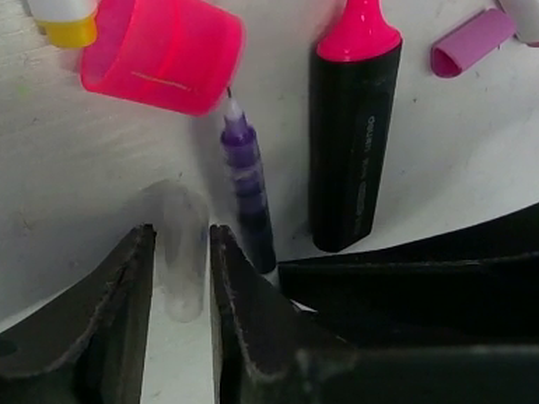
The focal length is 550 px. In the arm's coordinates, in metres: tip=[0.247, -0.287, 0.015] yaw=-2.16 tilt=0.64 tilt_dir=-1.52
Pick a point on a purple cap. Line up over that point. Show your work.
Purple cap: pixel (490, 28)
Going straight down, the gripper lands at: (174, 217)
Offset right in the picture ~ 0.119 m
Offset up in the picture ~ 0.040 m
Picture right, in the arm's axes = (cos(yaw), sin(yaw)) = (cos(-2.16), sin(-2.16)) = (-0.556, -0.831)
Picture up, in the arm's axes = (-sin(yaw), cos(yaw)) = (0.831, -0.556)
Move = offset right * picture right + offset up * picture up = 0.119 * (-0.556, -0.831) + 0.040 * (0.831, -0.556) = (-0.033, -0.121) m
Target = tip + move = (0.247, -0.287) + (-0.033, -0.121) = (0.214, -0.408) m
Length of the move = sqrt((-0.033)**2 + (-0.121)**2) = 0.125 m
Already lined up (within 0.02 m)? 0.125 >= 0.02, so no
